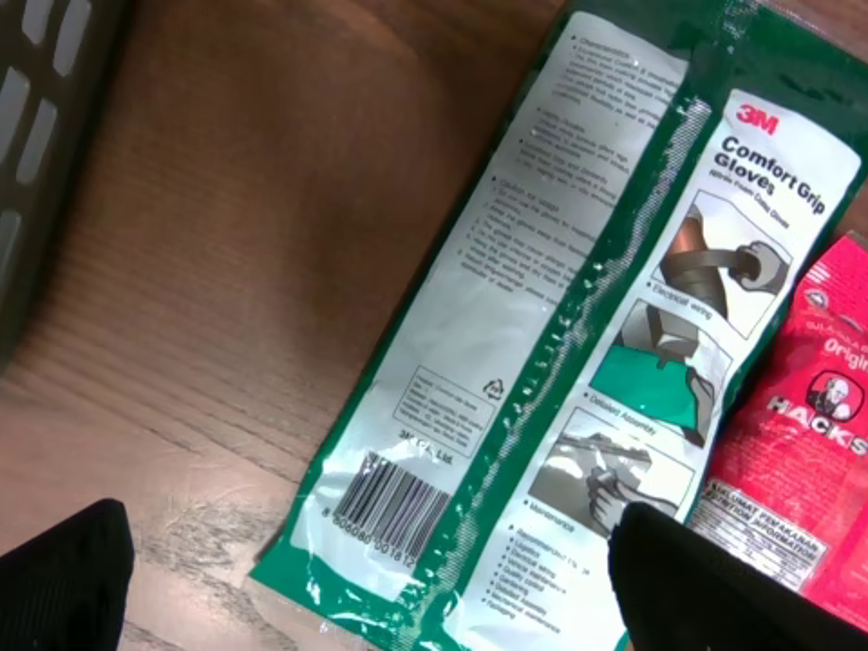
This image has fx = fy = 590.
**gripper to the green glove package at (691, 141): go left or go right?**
Right

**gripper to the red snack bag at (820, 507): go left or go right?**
Right

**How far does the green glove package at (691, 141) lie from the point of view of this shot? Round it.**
Roughly 23cm

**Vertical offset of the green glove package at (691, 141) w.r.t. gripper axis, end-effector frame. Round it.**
Up by 4cm

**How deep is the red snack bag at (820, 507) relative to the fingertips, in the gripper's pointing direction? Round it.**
Roughly 9cm

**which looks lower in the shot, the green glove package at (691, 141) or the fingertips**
The fingertips

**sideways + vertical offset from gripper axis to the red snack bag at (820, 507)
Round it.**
Right by 16cm, down by 8cm

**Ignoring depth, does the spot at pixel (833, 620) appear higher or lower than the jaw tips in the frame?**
Lower

